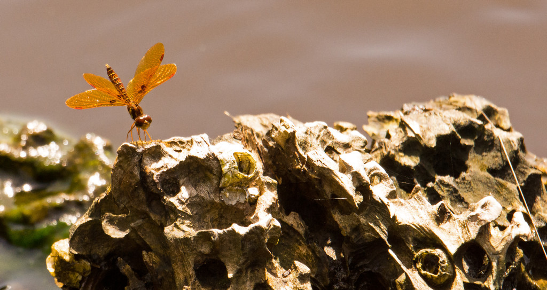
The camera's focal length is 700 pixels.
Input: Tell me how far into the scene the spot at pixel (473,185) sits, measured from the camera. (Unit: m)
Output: Approx. 0.234 meters
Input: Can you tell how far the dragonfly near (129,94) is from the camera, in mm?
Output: Approx. 228 millimeters
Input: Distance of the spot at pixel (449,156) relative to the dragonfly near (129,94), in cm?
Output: Approx. 11.0 centimeters
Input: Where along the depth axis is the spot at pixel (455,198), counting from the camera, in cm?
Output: Approx. 23.1 centimeters
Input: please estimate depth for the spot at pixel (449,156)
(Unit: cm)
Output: Approx. 24.0 centimeters
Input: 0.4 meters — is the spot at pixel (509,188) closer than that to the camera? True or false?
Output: True
